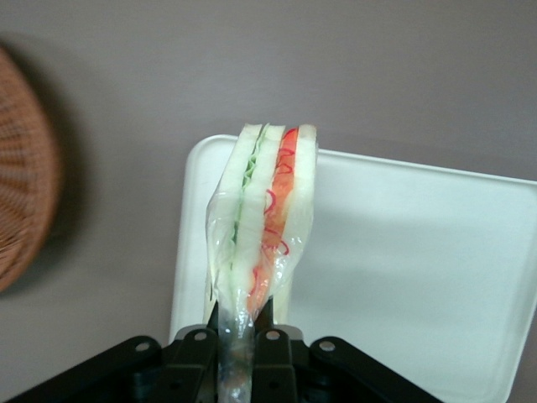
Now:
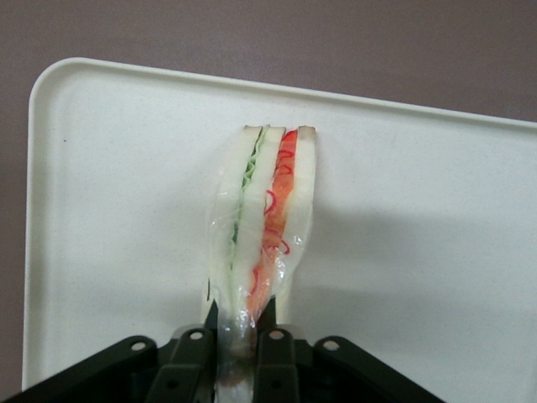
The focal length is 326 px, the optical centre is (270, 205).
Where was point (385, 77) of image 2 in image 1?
[409, 145]
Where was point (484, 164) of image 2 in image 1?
[471, 198]
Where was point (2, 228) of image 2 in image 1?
[161, 239]
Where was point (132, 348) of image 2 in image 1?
on the gripper
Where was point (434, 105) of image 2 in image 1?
[439, 162]
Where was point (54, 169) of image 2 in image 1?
[197, 201]
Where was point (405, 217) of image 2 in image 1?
[420, 232]
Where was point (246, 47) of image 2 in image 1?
[322, 127]
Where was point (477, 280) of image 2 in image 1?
[466, 271]
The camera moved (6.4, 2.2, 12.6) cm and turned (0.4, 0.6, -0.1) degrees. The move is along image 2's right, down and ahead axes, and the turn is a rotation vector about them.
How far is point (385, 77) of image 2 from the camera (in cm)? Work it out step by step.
Same point in image 1: (409, 145)
Lens distortion: small
With the camera's turn undone = (409, 145) rotated by (-0.4, -0.6, 0.1) degrees = (405, 148)
Shift in y = 148 - 77 = 71 px
Pixels from centre = 148 - 205 = -57 px
Depth = (focal length × move down - pixels from centre × move ahead) / shift = (326 × 2.2 - (-57) × 12.6) / 71 = (717.2 - (-718.2)) / 71 = 1435.4 / 71 = 20.2 cm
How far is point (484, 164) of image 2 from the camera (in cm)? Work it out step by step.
Same point in image 1: (471, 198)
Lens distortion: small
With the camera's turn undone = (471, 198) rotated by (-0.4, -0.6, 0.1) degrees = (466, 201)
Shift in y = 201 - 164 = 37 px
Pixels from centre = 201 - 205 = -4 px
Depth = (focal length × move down - pixels from centre × move ahead) / shift = (326 × 2.2 - (-4) × 12.6) / 37 = (717.2 - (-50.4)) / 37 = 767.6 / 37 = 20.7 cm
